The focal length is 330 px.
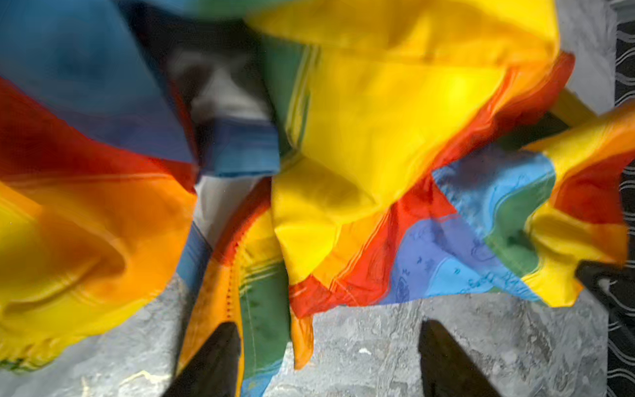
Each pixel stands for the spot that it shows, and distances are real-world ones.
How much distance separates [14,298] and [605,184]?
402 millimetres

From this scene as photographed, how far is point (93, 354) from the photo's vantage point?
19.0cm

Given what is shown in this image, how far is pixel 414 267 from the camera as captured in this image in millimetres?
265

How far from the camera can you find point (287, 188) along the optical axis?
171mm

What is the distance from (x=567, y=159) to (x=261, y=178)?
20.4 centimetres

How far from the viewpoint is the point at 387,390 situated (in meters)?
0.312

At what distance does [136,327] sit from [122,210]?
81 millimetres

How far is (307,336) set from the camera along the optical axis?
244 millimetres

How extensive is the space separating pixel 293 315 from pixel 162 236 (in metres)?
0.107

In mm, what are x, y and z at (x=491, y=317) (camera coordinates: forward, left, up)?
(398, -208, -129)

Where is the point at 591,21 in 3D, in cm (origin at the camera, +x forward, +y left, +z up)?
(51.1, -47.5, 28.5)

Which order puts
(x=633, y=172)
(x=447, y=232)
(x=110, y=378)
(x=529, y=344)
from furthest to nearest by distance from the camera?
(x=633, y=172) > (x=529, y=344) > (x=447, y=232) > (x=110, y=378)

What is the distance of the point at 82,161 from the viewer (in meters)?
0.145

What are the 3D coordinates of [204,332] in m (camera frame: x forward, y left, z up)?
(0.201, 0.064, -0.070)

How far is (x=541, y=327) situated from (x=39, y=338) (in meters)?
0.543

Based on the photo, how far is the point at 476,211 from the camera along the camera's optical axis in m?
0.224

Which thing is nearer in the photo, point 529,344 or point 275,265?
point 275,265

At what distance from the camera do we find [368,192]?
0.449 ft

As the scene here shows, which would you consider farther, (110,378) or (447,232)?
(447,232)

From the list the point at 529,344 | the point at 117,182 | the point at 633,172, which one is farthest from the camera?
the point at 633,172

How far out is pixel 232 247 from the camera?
202 millimetres

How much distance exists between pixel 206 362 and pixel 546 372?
0.570 meters
